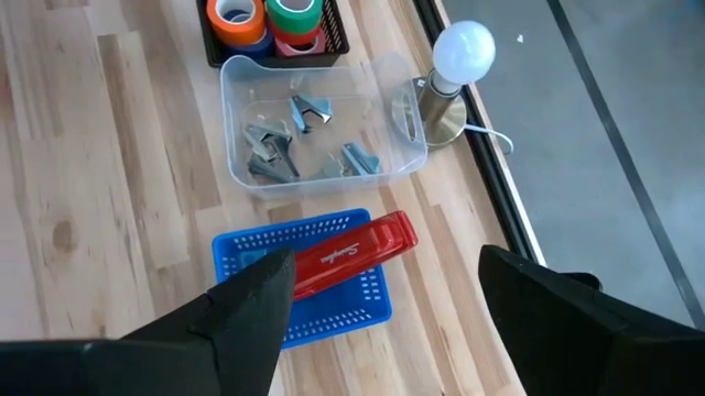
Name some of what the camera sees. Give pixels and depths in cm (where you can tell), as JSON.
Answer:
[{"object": "blue basket", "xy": [329, 319], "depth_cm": 36.7}, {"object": "white bulb", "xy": [463, 50], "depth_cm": 33.2}, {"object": "red stapler", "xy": [351, 255], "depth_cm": 30.2}, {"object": "clear tub", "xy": [320, 139]}]

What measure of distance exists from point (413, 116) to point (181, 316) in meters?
0.355

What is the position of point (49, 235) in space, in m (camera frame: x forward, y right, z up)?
(0.352, -0.310, -0.039)

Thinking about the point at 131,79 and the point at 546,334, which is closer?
the point at 546,334

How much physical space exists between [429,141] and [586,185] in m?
1.396

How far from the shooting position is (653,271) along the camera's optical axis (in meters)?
1.493

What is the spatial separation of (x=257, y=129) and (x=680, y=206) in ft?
6.441

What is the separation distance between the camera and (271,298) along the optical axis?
8.4cm

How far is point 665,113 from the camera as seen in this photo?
171.4 centimetres

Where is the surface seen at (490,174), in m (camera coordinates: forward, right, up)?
(0.454, 0.165, 0.029)

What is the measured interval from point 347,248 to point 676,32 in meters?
2.461

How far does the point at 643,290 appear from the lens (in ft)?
4.791

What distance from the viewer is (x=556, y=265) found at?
140.9 cm

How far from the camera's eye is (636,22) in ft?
5.975

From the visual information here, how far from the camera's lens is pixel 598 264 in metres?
1.448

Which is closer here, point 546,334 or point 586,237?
point 546,334

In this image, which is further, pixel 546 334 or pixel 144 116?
pixel 144 116

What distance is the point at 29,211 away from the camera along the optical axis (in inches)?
13.94
